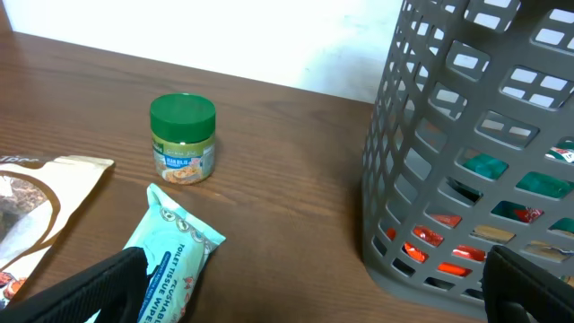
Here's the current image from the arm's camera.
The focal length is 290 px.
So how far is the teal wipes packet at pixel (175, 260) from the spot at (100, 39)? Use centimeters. ~55.9 centimeters
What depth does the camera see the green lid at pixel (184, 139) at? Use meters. ~0.293 meters
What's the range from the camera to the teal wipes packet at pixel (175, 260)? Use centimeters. ~21.3 centimeters
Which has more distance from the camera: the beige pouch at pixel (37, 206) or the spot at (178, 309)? the beige pouch at pixel (37, 206)
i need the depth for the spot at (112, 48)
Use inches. ~22.9 inches
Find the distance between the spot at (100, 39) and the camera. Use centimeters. ~57.1 centimeters
